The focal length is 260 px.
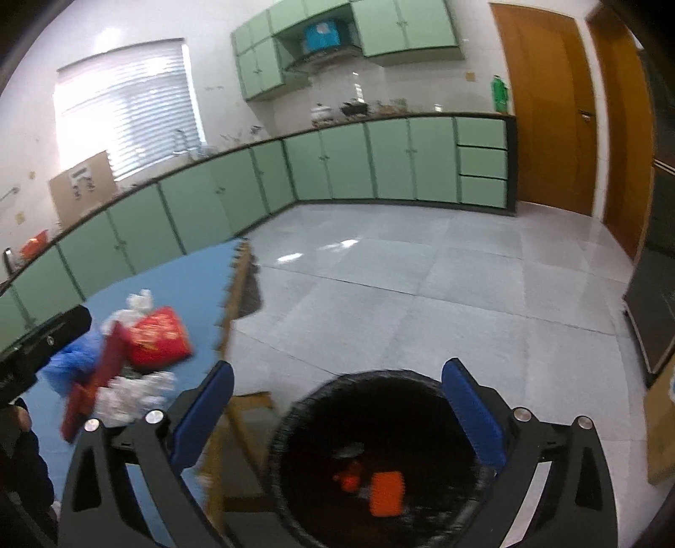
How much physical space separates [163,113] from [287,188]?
1586 mm

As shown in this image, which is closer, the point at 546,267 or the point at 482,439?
the point at 482,439

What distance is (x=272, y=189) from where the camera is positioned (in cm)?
240.1

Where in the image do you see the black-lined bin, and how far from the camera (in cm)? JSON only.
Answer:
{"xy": [379, 454], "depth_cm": 48.8}

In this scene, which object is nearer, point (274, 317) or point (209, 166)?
point (274, 317)

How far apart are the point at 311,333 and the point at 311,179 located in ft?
6.291

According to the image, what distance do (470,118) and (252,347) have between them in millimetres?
1985

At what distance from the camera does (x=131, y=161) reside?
1.523m

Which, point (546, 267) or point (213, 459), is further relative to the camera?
point (546, 267)

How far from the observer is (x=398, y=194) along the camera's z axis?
81.81 inches

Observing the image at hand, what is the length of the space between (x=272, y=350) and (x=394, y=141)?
1.786 m

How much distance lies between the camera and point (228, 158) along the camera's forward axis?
6.173ft

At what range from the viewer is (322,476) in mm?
432

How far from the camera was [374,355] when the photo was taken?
0.873 metres

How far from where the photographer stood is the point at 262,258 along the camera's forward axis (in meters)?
1.718

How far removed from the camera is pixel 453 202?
1.850m

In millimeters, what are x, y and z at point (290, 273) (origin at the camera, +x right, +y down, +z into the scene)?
(-276, -75, 1471)

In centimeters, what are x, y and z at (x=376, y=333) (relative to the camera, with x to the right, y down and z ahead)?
(14.6, 17.6, 95.9)
